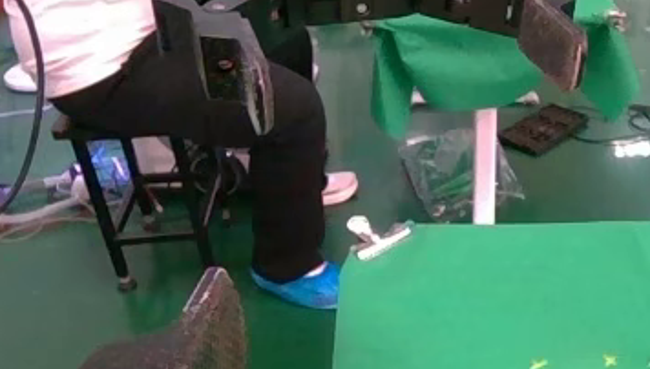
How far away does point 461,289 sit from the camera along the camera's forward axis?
83.4cm

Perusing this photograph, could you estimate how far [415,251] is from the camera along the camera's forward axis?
0.903m

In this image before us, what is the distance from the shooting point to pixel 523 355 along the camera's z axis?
2.417 ft

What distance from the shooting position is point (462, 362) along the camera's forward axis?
73.8cm

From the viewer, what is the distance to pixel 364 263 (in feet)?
2.929

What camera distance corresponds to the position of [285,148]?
1788 millimetres

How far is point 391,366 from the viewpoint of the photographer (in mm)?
748

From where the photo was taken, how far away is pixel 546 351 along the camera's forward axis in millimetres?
735

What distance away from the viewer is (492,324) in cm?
78.1
